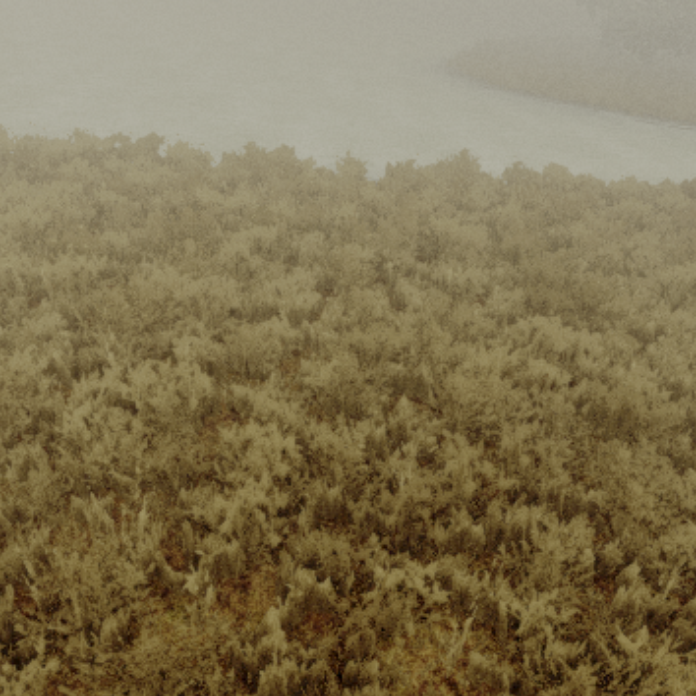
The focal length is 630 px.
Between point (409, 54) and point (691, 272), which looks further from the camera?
point (409, 54)

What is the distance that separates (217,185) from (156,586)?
330 inches

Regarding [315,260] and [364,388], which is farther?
[315,260]

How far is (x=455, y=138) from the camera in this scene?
19.5 m

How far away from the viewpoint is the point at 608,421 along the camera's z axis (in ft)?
18.8

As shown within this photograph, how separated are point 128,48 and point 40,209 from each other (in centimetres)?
2510

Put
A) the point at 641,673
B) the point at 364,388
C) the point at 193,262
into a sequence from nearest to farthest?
1. the point at 641,673
2. the point at 364,388
3. the point at 193,262

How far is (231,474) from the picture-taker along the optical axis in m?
4.50

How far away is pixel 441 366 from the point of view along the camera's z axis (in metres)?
6.01

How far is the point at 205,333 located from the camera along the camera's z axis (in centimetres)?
660

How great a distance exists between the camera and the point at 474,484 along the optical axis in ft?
14.3

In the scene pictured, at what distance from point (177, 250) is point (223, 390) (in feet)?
9.15

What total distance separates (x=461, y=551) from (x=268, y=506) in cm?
150

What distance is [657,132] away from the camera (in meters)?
23.1

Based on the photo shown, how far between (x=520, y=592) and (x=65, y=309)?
5.34m

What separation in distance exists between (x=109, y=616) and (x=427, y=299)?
5.01 m

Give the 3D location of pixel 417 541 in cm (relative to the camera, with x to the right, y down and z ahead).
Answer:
(50, 139, 439)

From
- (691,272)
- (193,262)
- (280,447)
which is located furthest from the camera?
(691,272)

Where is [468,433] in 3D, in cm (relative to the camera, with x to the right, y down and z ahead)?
(117, 83, 593)

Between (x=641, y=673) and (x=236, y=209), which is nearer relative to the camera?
(x=641, y=673)

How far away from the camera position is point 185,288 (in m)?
6.71

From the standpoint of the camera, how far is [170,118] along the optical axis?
18167 mm
